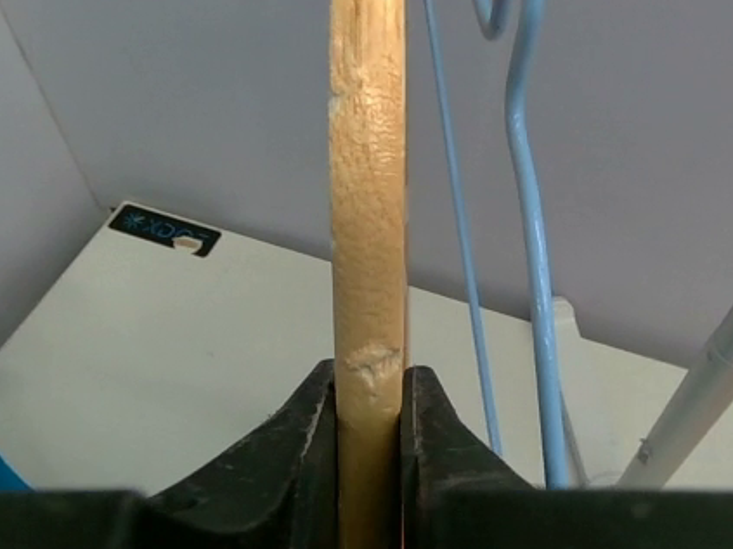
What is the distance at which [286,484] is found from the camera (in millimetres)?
82

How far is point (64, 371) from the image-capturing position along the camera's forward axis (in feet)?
1.905

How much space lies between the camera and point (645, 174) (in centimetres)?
45.6

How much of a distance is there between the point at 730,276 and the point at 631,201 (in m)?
0.097

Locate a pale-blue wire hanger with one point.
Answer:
(520, 141)

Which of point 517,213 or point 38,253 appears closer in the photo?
point 517,213

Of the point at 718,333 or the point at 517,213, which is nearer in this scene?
the point at 718,333

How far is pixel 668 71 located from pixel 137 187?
0.497 m

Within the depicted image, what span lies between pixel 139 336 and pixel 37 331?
0.091 metres

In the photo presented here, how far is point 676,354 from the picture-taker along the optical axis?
0.573m

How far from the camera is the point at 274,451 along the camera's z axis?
9.5 centimetres

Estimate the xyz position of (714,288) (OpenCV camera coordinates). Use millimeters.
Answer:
(266, 10, 504)

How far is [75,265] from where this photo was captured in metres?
0.651

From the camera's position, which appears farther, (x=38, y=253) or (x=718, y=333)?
(x=38, y=253)

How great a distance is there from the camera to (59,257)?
688 mm

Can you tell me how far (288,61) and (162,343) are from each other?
0.263m

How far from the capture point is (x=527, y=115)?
458mm

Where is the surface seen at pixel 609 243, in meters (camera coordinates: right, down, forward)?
(0.187, -0.024, 0.516)
